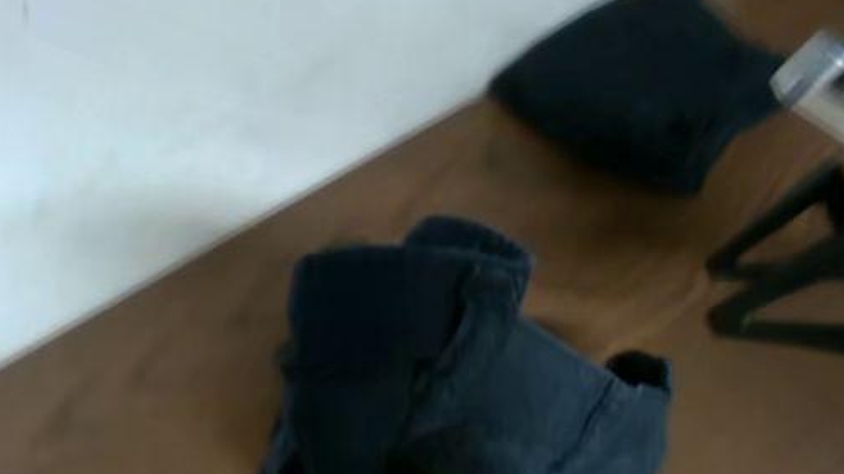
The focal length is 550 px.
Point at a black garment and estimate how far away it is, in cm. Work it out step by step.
Location: (640, 85)
Edges: (568, 25), (726, 144)
Apparent size = √((726 − 568)² + (144 − 25)²) = 198 px
Actual size ≈ 22.1 cm
Depth = focal length × actual size ÷ apparent size = 550 × 22.1 ÷ 198 = 61.4 cm
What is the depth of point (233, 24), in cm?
44.4
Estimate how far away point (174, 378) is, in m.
0.534
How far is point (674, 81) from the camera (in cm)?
59.2
